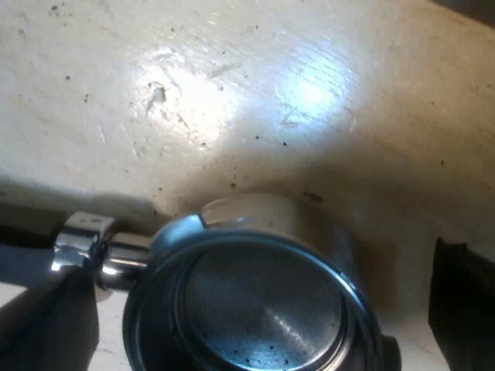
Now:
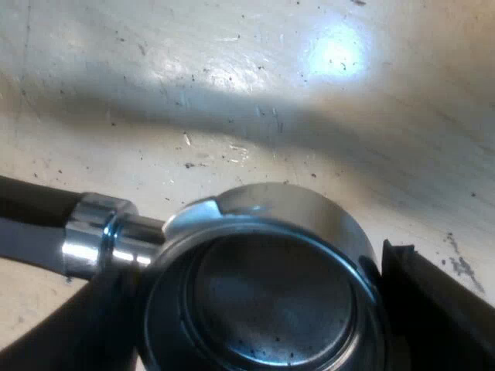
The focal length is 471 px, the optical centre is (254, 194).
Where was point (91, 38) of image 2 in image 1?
out of view
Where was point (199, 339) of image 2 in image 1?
moved
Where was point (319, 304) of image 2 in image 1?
moved
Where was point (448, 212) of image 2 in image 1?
out of view
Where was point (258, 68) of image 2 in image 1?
hidden
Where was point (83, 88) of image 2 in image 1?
out of view
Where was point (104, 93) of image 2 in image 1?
out of view
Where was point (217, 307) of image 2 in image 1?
moved
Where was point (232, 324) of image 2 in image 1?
moved
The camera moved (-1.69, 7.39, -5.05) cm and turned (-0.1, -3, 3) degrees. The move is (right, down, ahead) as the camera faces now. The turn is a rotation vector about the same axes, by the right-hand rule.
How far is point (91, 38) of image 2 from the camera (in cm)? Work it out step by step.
Match in image 1: out of view, so can't triangulate
Estimated depth: about 22.0 cm
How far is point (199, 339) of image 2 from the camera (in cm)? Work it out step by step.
Match in image 1: it moved, so can't triangulate
Estimated depth: about 13.2 cm
